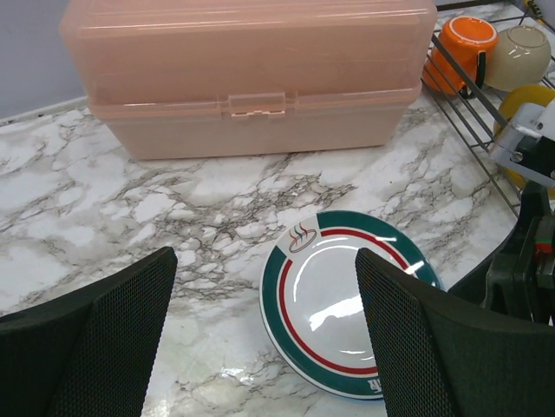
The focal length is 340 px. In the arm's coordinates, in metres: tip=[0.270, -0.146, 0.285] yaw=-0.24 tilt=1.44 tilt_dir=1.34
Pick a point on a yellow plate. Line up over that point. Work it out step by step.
Yellow plate: pixel (538, 95)
Going straight down, the gripper lands at: (277, 347)
Error right in the picture ≈ 0.308 m
Error up in the picture ≈ 0.266 m
Picture right, in the arm's axes = (cos(yaw), sin(yaw)) = (cos(-0.24), sin(-0.24)) = (0.971, -0.238)
Picture up, in the arm's axes = (-sin(yaw), cos(yaw)) = (0.238, 0.971)
Move = error right × picture right + error up × picture up = 0.308 × (0.971, -0.238) + 0.266 × (0.238, 0.971) = (0.362, 0.185) m
Target = tip + move = (0.270, -0.146) + (0.362, 0.185) = (0.632, 0.039) m
Length of the move = √(0.362² + 0.185²) = 0.407 m
Lined up before moving (within 0.02 m)? 0.407 ≥ 0.02, so no
